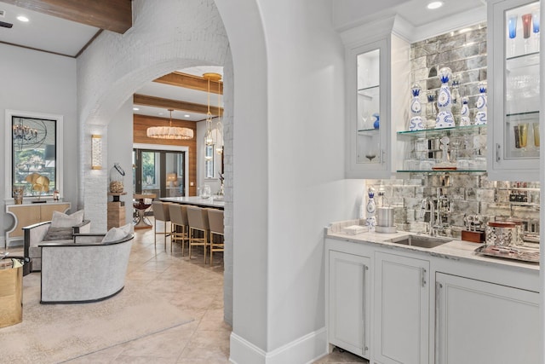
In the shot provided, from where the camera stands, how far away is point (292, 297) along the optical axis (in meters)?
2.49

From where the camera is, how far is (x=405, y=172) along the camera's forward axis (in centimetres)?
276

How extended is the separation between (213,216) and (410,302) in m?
3.30

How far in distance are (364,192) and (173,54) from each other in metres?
2.59

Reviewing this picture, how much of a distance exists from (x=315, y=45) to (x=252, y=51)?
52 centimetres

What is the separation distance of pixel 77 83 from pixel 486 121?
7213mm

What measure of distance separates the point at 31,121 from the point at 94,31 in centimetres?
220

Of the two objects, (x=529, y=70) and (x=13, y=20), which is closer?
(x=529, y=70)

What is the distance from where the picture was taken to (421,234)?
274 cm

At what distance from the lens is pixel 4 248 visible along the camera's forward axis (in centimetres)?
626

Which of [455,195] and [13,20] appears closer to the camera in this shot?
[455,195]

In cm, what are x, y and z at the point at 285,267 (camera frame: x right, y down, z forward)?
(9, 59, 244)

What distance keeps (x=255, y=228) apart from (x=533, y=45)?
2.01 metres

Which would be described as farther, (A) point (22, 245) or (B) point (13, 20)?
(A) point (22, 245)

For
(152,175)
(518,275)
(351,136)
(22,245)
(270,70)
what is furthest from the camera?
(152,175)

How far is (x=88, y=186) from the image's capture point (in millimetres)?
6664

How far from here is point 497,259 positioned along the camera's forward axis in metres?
1.95

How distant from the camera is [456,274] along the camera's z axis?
2.05 metres

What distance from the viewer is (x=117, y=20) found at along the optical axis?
15.5 feet

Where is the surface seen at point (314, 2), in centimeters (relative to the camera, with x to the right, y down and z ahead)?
(32, -135, 263)

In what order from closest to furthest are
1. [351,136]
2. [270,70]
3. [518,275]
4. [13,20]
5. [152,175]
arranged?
1. [518,275]
2. [270,70]
3. [351,136]
4. [13,20]
5. [152,175]

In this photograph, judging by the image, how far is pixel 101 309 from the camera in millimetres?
3506

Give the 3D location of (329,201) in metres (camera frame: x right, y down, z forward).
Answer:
(0.46, 0.16, 2.79)
